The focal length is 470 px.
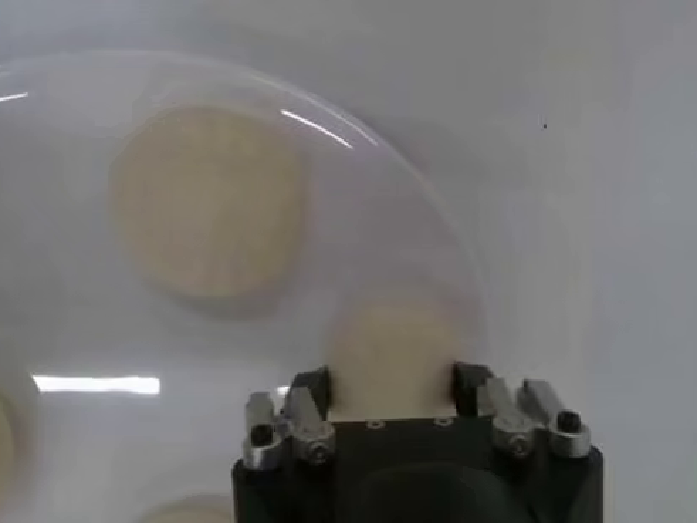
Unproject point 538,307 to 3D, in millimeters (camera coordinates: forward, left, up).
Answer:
(282, -117, -28)

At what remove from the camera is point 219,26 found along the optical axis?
233mm

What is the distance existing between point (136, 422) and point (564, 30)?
33.9 centimetres

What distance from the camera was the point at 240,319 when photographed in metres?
0.250

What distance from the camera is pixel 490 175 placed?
274mm

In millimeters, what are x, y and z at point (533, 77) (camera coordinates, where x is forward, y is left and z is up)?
(284, -114, 113)

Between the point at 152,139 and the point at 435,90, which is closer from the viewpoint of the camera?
the point at 152,139

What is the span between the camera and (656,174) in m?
0.309

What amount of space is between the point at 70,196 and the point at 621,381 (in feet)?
1.127

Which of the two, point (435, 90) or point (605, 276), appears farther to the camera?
point (605, 276)

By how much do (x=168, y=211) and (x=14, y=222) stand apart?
73mm

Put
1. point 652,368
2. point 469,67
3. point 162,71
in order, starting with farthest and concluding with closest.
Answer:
point 652,368
point 469,67
point 162,71

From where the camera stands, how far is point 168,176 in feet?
0.793

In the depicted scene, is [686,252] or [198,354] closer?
[198,354]

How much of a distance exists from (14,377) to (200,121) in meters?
0.158

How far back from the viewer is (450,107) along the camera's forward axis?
0.268 m

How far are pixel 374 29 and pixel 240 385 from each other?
0.205m

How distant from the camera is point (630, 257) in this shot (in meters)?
0.302

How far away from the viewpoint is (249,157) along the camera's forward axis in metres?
0.246

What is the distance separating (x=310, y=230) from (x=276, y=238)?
0.060 ft

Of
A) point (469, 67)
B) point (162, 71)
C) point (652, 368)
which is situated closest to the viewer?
point (162, 71)

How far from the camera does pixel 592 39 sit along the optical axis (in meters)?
0.297

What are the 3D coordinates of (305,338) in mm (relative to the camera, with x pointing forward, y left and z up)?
(253, 23, -42)
